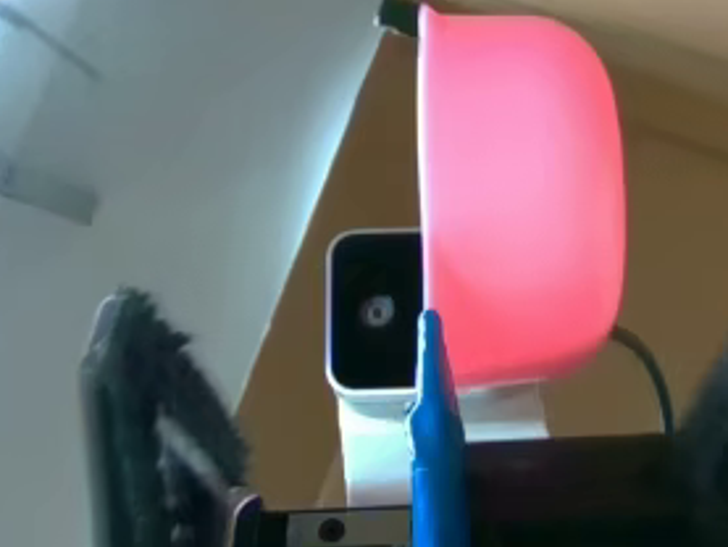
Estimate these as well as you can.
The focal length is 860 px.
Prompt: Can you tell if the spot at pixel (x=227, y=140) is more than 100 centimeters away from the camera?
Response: yes

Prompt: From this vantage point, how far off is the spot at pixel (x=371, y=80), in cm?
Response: 109.3 centimeters

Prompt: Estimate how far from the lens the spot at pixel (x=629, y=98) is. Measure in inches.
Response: 39.4 inches

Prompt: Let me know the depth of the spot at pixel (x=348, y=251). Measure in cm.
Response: 22.1 centimeters

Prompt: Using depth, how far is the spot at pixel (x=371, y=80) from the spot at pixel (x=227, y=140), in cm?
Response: 142.9 centimeters

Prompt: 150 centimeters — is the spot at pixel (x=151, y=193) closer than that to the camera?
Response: no

